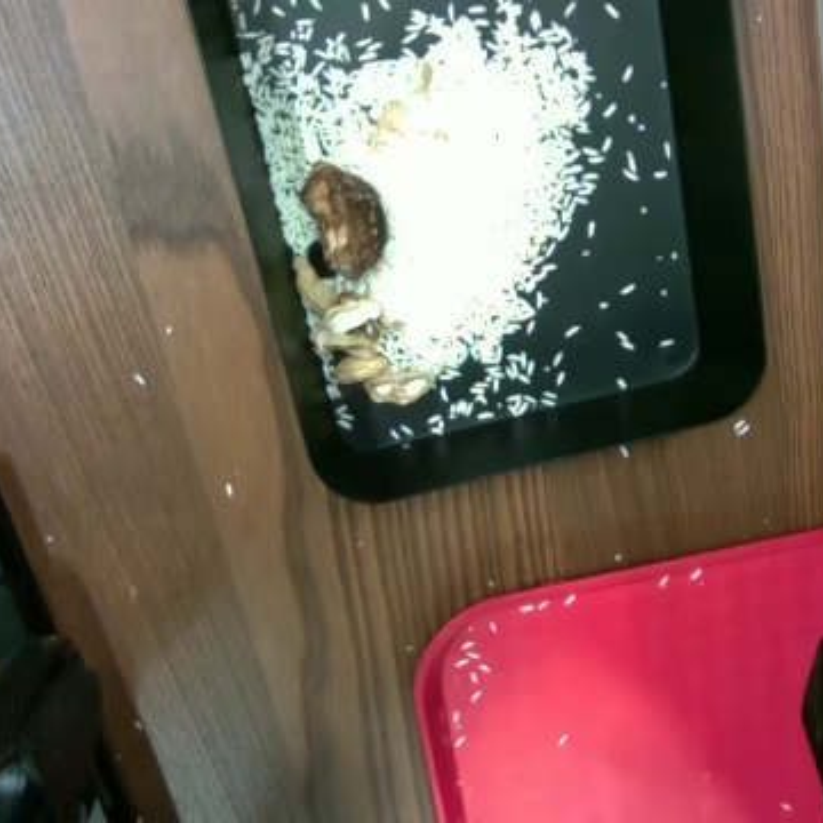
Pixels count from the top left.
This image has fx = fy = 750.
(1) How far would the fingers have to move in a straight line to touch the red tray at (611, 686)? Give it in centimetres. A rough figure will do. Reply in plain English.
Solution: 31 cm from the fingertips.
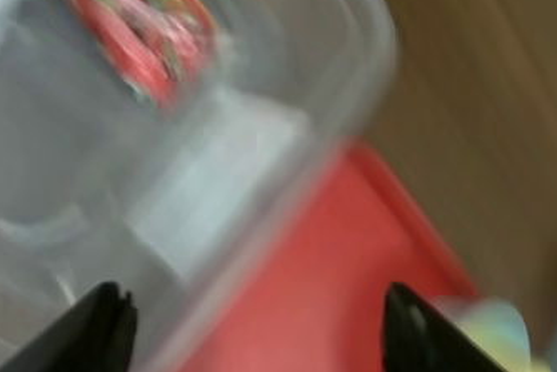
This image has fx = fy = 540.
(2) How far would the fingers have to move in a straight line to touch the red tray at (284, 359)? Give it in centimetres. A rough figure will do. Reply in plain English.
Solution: 28 cm from the fingertips.
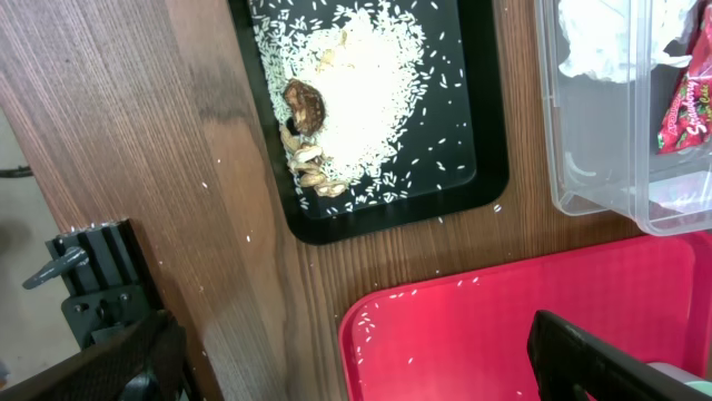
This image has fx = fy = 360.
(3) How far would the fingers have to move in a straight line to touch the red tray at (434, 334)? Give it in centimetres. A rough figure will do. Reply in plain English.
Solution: 31 cm from the fingertips.
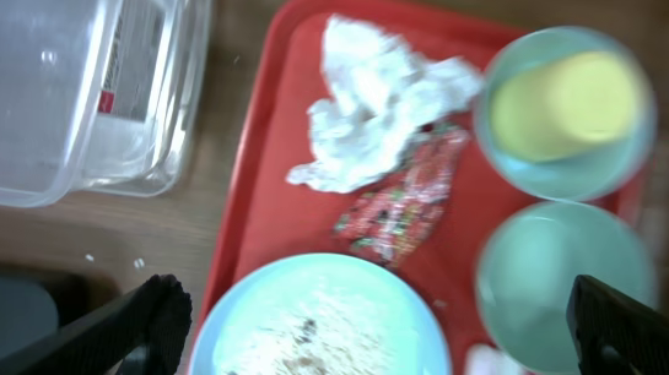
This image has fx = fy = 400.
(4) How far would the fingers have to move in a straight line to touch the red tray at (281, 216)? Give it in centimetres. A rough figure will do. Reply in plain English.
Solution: 23 cm from the fingertips.
